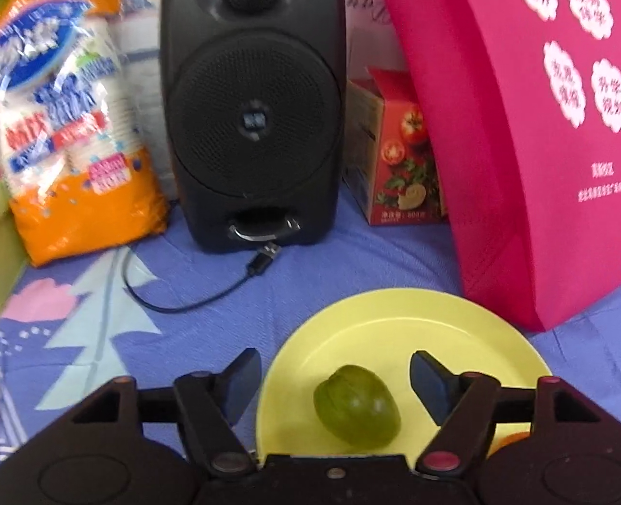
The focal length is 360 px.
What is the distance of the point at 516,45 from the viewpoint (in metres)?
0.184

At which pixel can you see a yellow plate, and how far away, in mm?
(398,318), 236 mm

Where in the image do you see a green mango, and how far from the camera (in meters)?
(357,407), 0.159 meters

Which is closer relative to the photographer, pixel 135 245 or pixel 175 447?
pixel 175 447

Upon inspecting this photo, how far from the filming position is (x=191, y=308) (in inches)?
9.48

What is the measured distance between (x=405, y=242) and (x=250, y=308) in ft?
0.466

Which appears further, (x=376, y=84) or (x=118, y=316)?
(x=376, y=84)

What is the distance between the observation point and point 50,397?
0.583 feet

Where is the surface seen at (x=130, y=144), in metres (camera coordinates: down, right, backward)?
(-0.091, -0.150, -0.264)

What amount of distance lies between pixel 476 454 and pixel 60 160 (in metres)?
0.317

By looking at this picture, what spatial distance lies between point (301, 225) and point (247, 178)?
6.1 cm

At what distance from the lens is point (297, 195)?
26.5 cm

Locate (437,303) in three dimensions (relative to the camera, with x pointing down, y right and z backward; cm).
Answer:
(3.5, 8.6, -23.4)

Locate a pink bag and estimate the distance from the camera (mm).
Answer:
(538,111), 191 mm

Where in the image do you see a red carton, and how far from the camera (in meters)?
[393,159], 0.279 meters

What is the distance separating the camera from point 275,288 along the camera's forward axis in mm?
260

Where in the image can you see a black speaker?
[254, 111]

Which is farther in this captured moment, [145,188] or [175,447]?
[145,188]

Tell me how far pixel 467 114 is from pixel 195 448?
0.227m

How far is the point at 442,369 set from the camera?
11.5 cm

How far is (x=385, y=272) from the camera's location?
274 mm

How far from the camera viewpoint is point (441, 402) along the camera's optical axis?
102 mm
